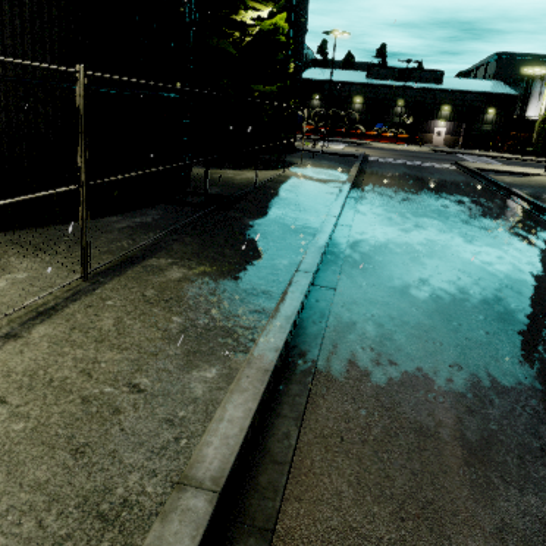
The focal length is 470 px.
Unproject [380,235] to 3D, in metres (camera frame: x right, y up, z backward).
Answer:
(2.84, 1.03, -12.32)

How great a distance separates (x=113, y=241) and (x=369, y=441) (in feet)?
22.1

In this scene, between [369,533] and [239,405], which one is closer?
[369,533]

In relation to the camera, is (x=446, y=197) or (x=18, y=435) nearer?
(x=18, y=435)

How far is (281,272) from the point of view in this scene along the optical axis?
936 centimetres

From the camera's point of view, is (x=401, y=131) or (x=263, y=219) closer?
(x=263, y=219)

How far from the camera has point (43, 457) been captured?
4089 mm

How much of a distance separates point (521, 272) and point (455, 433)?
6.74 metres

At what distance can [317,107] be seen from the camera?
220ft

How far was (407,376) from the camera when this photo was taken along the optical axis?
5699 millimetres

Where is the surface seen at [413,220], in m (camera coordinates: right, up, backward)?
(4.36, 1.67, -14.50)

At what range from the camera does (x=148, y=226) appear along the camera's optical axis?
10708mm

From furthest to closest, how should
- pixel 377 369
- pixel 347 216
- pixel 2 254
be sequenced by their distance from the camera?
pixel 347 216 > pixel 2 254 > pixel 377 369

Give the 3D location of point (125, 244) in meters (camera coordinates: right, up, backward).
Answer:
(-2.92, 0.60, -9.29)

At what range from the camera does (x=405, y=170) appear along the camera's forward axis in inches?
1149

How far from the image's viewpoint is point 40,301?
650cm

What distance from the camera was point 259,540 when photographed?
11.0ft

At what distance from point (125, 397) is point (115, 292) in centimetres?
245

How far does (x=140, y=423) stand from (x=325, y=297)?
3.80m

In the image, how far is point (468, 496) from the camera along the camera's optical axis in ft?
13.1

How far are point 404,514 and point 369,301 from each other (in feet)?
14.3

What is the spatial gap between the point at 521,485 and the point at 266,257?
268 inches

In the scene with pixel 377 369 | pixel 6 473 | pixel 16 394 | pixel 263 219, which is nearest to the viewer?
pixel 6 473
